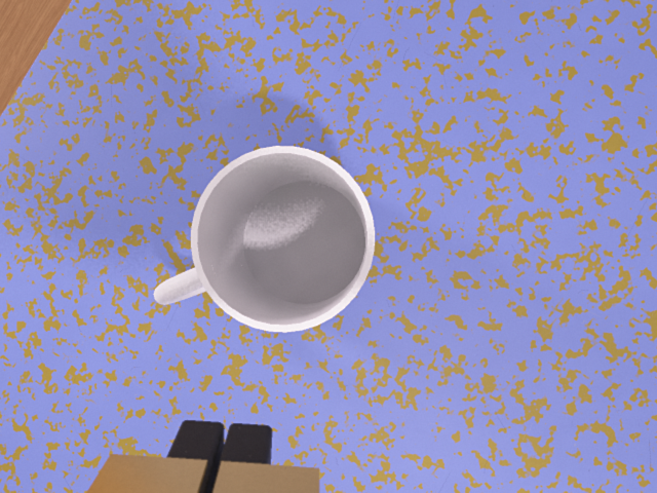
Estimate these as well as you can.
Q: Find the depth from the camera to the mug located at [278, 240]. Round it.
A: 32 cm
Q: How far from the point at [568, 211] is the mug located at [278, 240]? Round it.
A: 17 cm
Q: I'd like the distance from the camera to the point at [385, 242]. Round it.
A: 32 cm
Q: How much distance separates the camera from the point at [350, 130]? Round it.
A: 33 cm
